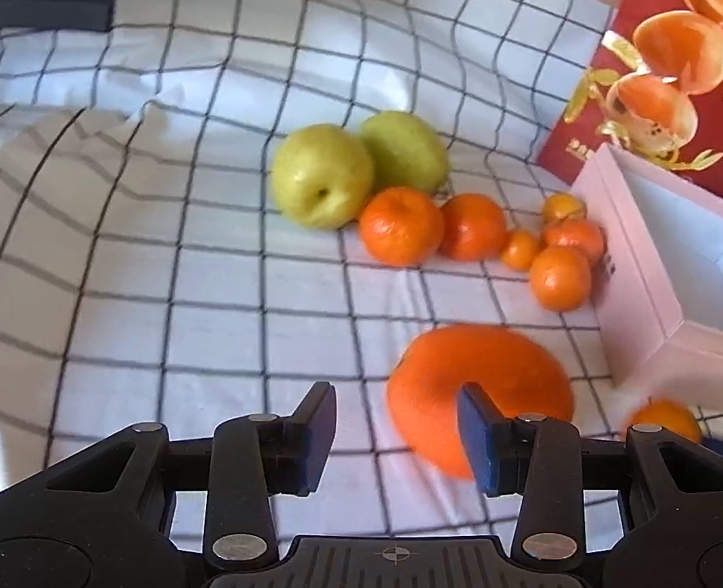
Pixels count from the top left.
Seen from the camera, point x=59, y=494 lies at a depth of 6.7 cm.
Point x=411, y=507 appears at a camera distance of 21.6 cm.
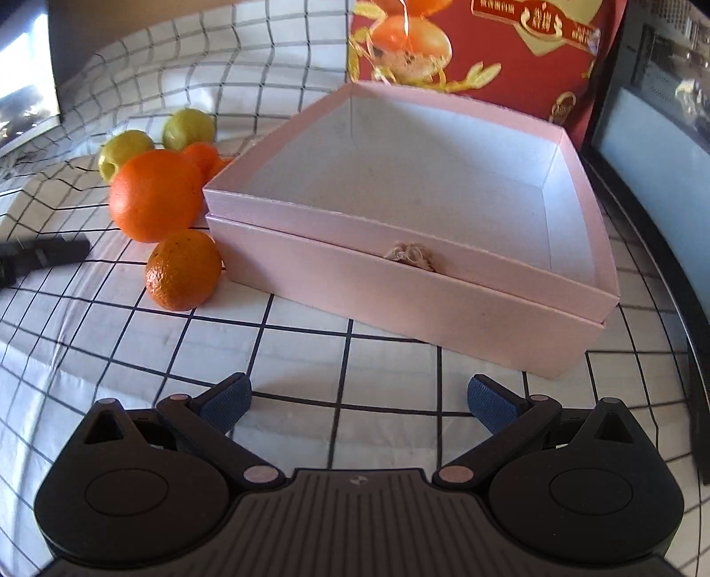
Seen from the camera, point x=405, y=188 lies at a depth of 25.1 cm.
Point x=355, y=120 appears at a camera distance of 27.1 cm.
